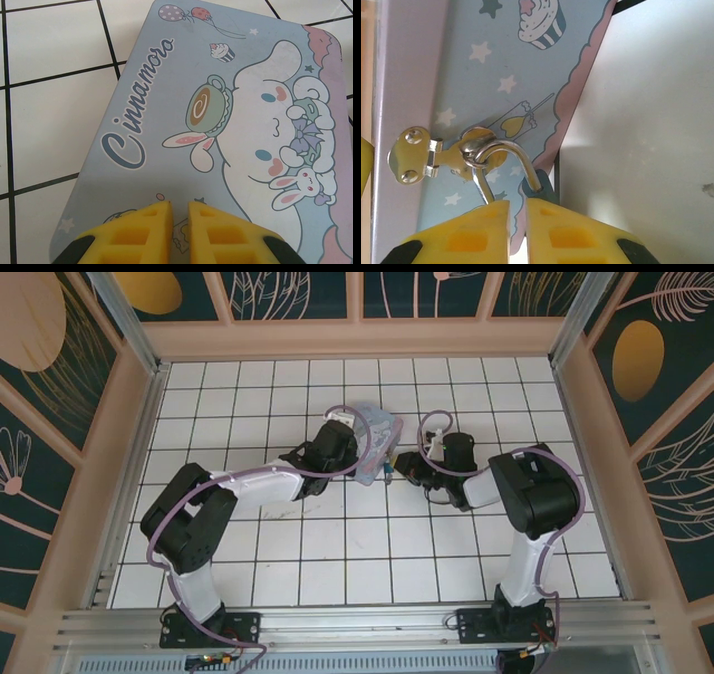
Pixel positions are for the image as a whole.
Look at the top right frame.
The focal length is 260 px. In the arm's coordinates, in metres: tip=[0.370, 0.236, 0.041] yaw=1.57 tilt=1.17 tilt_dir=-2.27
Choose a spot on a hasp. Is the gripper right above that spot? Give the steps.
Hasp: pixel (418, 154)
Where the gripper would land: (581, 205)
Error right in the picture ≈ -0.009 m
Error up in the picture ≈ 0.021 m
Picture right, in the arm's axes = (cos(yaw), sin(yaw)) = (cos(1.57), sin(1.57)) = (0.001, 1.000)
Picture up, in the arm's axes = (-sin(yaw), cos(yaw)) = (-1.000, 0.001)
Move = error right × picture right + error up × picture up = -0.009 × (0.001, 1.000) + 0.021 × (-1.000, 0.001) = (-0.021, -0.009) m
Target = tip + move = (0.370, 0.236) + (-0.021, -0.009) = (0.349, 0.227) m
Distance to move = √((-0.021)² + (-0.009)²) = 0.023 m
Lined up (within 0.02 m)? 0.023 ≥ 0.02, so no
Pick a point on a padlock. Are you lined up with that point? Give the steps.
Padlock: pixel (502, 145)
Where the gripper would land: (581, 205)
Error right in the picture ≈ -0.001 m
Error up in the picture ≈ 0.024 m
Picture right, in the arm's axes = (cos(yaw), sin(yaw)) = (cos(1.57), sin(1.57)) = (0.001, 1.000)
Picture up, in the arm's axes = (-sin(yaw), cos(yaw)) = (-1.000, 0.001)
Move = error right × picture right + error up × picture up = -0.001 × (0.001, 1.000) + 0.024 × (-1.000, 0.001) = (-0.024, -0.001) m
Target = tip + move = (0.370, 0.236) + (-0.024, -0.001) = (0.346, 0.235) m
Distance to move = √((-0.024)² + (-0.001)²) = 0.024 m
Lined up (within 0.02 m)? 0.024 ≥ 0.02, so no
